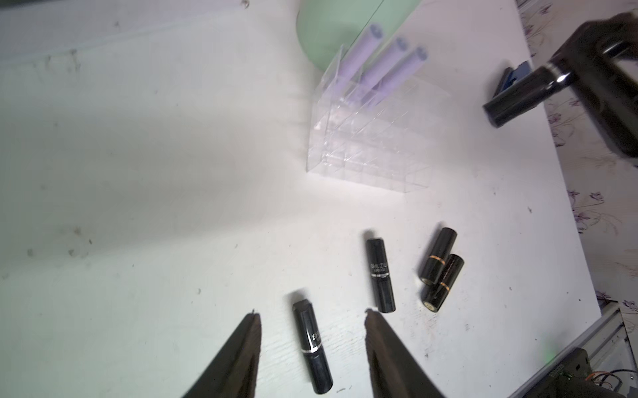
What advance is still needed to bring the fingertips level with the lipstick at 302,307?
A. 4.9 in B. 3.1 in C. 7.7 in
B
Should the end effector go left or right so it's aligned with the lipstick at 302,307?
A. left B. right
A
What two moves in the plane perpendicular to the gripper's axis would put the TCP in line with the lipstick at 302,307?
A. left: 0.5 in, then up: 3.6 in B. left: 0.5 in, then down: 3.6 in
B
